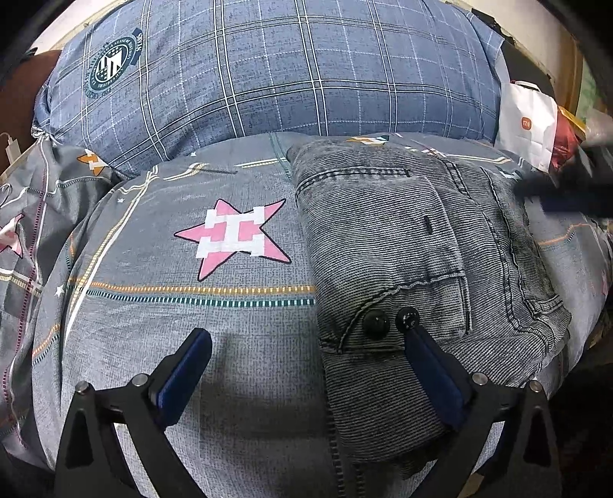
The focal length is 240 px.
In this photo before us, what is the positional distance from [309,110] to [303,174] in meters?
0.30

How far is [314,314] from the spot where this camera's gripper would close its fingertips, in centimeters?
1.3

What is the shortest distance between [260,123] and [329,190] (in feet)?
1.06

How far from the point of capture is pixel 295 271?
0.16 metres

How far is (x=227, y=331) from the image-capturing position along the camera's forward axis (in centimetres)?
13.4

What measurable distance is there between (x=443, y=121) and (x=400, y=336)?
543mm

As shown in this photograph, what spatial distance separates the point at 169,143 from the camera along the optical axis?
1.106ft

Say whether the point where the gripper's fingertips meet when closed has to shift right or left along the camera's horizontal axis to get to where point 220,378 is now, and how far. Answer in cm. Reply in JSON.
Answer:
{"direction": "left", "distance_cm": 4.7}

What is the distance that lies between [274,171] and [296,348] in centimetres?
20.1

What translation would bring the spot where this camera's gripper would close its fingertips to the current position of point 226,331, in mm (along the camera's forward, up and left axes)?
(4, -7, 47)

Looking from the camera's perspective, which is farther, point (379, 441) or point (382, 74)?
point (382, 74)

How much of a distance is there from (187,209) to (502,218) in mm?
283

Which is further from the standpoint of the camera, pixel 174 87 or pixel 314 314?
pixel 174 87

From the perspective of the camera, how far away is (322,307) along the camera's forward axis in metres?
0.11

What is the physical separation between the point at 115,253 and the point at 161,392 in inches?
7.64

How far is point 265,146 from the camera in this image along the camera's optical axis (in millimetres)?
321

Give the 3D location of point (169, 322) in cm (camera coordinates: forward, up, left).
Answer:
(13.7, -4.0, 9.1)

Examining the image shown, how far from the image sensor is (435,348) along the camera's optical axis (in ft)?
0.27

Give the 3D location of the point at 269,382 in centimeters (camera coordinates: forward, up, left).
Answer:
(11.6, -6.5, 1.9)

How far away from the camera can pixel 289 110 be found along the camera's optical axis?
1.167 feet

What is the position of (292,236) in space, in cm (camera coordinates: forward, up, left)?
(18.3, 2.1, 0.9)

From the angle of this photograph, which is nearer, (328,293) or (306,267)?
(328,293)

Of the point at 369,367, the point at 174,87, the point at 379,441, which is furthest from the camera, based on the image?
the point at 174,87

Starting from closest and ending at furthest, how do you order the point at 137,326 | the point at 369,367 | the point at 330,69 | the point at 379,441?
the point at 379,441 → the point at 369,367 → the point at 137,326 → the point at 330,69

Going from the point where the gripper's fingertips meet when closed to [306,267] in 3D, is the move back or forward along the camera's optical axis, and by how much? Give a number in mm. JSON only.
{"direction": "forward", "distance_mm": 33}

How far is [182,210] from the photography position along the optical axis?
214mm

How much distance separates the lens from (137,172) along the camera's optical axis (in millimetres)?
354
